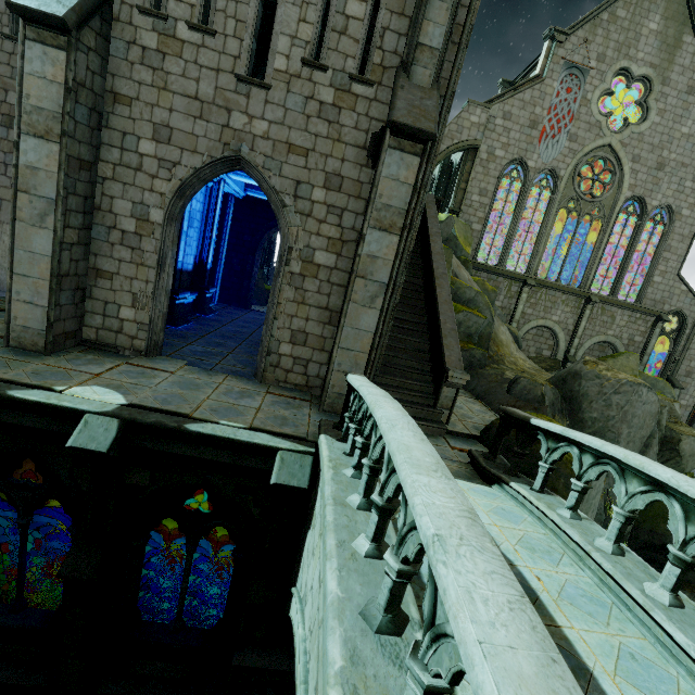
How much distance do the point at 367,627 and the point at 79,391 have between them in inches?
247

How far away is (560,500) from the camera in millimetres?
5371

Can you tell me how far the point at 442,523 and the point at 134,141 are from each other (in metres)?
9.26

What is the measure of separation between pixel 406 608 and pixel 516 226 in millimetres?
25554

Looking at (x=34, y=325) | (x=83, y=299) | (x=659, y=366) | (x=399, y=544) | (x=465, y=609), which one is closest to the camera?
(x=465, y=609)

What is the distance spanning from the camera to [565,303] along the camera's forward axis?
24656 mm

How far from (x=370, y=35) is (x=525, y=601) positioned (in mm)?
17311

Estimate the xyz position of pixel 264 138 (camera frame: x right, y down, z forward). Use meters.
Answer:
(-1.82, -4.57, 7.60)

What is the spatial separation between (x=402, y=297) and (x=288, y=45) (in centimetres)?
683

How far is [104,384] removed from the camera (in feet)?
21.8

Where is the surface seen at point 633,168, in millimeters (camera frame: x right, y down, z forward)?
(19106, -11928, 23203)

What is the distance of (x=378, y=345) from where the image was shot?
8.45 metres

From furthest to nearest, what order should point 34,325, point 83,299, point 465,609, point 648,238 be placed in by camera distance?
1. point 648,238
2. point 83,299
3. point 34,325
4. point 465,609

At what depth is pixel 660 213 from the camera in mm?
24141

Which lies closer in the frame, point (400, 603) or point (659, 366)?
point (400, 603)

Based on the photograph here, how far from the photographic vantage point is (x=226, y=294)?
19.0m

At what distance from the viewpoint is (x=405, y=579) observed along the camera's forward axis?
2.38m

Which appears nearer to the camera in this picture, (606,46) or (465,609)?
(465,609)

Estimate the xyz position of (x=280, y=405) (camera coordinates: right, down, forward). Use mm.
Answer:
(-1483, 1290, 7719)

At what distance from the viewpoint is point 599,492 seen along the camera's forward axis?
7641mm

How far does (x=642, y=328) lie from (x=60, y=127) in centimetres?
3302

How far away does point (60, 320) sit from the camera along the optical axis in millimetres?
7426

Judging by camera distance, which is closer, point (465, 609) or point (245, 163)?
point (465, 609)
